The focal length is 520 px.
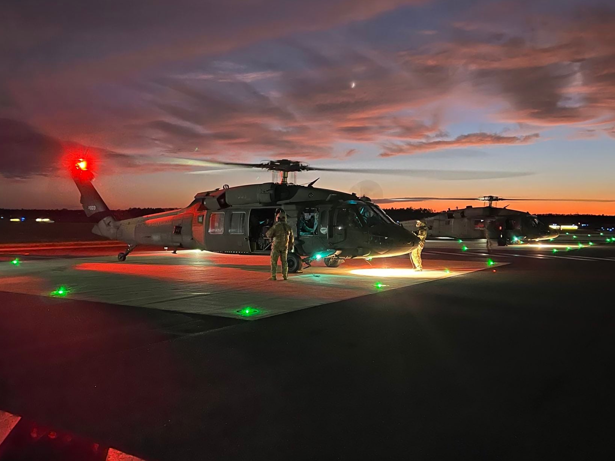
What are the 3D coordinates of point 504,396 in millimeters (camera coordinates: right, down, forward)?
(1839, 1559, 4937)

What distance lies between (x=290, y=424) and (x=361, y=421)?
584 mm

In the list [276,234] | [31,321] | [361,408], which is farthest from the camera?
[276,234]

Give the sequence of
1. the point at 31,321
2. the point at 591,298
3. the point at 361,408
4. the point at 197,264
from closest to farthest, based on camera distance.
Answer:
the point at 361,408
the point at 31,321
the point at 591,298
the point at 197,264

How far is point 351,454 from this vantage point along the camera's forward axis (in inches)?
145

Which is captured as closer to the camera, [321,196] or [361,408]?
[361,408]

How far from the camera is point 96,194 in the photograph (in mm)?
21528

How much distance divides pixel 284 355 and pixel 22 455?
316 centimetres

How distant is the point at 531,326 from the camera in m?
8.09

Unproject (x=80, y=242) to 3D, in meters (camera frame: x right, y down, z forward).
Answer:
(-17.16, 0.90, 38.19)

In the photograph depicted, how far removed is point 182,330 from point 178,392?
264 cm

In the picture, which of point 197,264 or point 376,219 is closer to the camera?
point 376,219

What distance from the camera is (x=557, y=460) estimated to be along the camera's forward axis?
12.0ft

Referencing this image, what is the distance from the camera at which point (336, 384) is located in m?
5.21

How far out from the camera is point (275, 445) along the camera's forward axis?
3810 mm

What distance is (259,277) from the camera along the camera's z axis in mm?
14636

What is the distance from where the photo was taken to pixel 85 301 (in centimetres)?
1006

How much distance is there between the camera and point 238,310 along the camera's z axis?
9.17 meters

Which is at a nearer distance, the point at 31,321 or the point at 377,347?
the point at 377,347

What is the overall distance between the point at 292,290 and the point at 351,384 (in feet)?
22.1

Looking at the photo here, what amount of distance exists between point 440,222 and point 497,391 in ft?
106

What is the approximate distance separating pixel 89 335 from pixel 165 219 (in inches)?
475

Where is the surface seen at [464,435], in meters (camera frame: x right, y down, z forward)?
(1.20, 1.58, 4.05)
